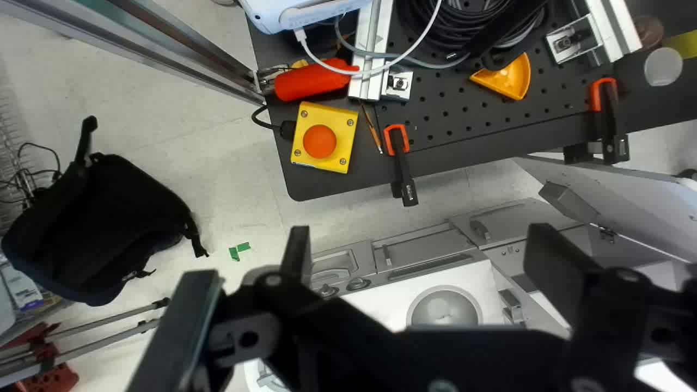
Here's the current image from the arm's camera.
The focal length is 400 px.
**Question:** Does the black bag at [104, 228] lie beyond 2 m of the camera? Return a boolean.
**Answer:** false

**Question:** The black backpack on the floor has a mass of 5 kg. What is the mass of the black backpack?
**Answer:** 5 kg

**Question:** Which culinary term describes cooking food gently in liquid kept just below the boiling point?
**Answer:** Simmering

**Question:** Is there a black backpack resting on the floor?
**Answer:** Yes, a black backpack is resting on the floor.

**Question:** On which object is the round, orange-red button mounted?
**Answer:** On the yellow box

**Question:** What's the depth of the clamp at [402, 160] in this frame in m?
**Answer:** 0.517 m

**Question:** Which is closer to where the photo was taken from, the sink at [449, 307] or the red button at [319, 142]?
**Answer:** the red button

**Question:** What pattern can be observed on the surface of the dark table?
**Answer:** The surface has a regular grid of small round holes.

